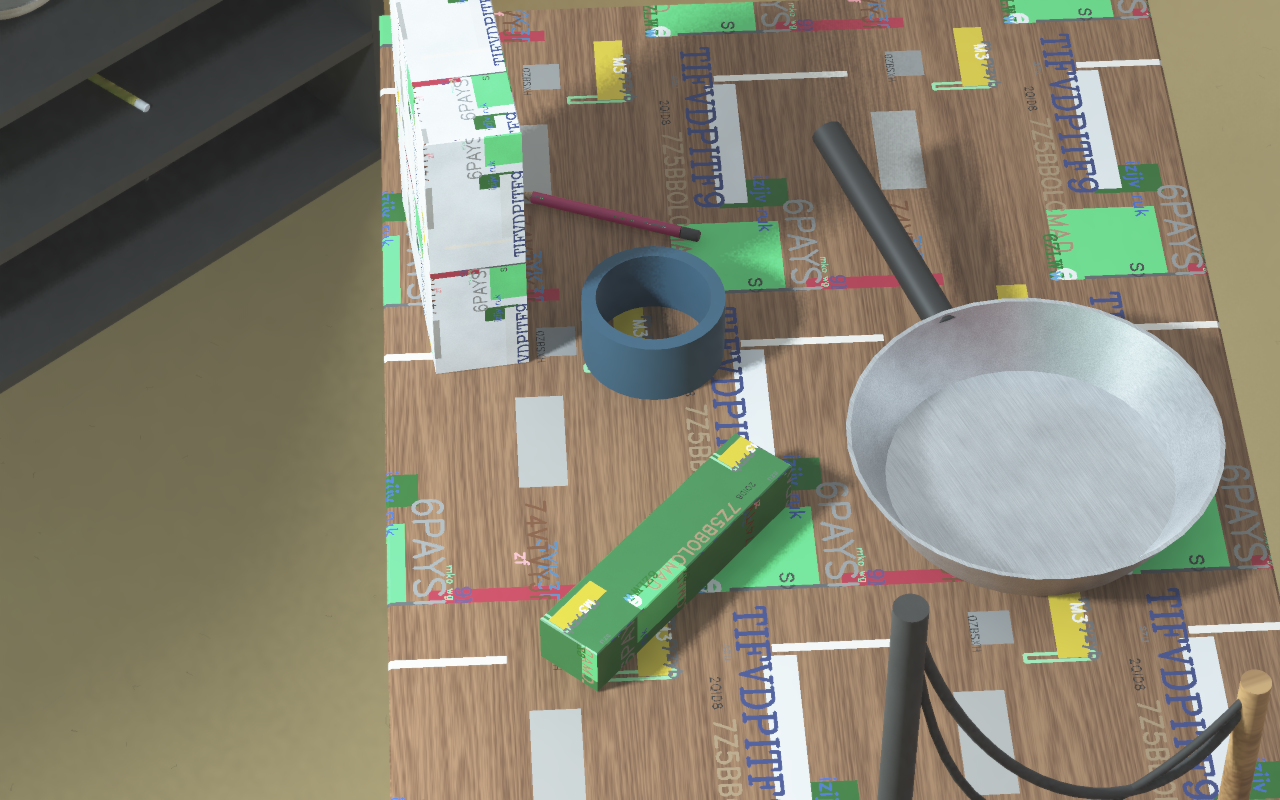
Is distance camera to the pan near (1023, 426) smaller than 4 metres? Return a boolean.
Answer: true
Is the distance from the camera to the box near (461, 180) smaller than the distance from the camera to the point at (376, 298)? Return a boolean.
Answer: true
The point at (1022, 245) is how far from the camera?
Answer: Depth: 2.55 metres.
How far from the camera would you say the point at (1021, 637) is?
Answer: Around 2.32 metres.
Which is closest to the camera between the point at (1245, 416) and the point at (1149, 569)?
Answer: Looks like the point at (1149, 569).
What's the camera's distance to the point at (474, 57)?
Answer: The point at (474, 57) sits about 2.37 metres away.
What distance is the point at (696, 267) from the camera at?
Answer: That's 2.47 metres.
